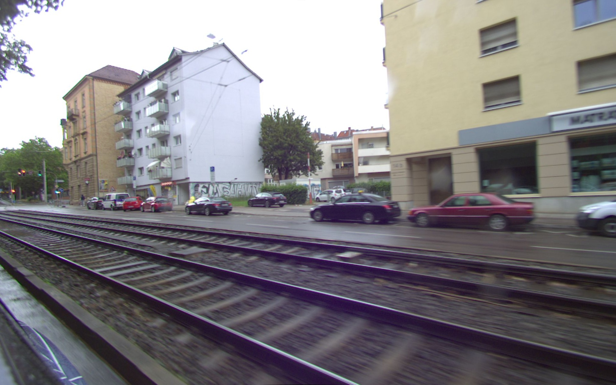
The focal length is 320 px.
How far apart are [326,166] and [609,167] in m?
37.0

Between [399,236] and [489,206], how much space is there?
4688 millimetres

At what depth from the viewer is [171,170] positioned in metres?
40.5

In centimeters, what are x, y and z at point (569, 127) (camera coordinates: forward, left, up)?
(1421, -1185, 277)

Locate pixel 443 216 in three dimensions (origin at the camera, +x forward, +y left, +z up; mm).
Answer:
(13058, -5735, -981)

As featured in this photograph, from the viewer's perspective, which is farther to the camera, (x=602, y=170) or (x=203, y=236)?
(x=602, y=170)

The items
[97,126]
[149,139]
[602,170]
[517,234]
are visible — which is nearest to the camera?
[517,234]

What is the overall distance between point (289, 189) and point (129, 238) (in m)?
24.3

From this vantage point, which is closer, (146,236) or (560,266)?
(146,236)

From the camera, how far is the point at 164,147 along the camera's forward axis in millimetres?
40103

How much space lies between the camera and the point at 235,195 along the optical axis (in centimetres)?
4251

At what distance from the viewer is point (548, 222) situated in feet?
40.2

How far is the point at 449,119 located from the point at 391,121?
135 inches

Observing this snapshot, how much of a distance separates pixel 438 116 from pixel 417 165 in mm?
4687

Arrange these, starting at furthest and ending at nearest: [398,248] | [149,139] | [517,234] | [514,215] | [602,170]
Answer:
[149,139] → [602,170] → [398,248] → [514,215] → [517,234]

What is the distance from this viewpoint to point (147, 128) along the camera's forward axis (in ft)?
150

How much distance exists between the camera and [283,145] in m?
44.0

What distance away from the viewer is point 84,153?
5251 cm

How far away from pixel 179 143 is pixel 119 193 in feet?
41.2

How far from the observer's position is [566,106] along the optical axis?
14.3 m

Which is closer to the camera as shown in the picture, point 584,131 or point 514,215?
point 514,215

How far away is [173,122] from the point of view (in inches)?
1582

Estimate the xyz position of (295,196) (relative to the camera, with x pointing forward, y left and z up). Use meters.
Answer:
(33.64, 0.85, -0.52)
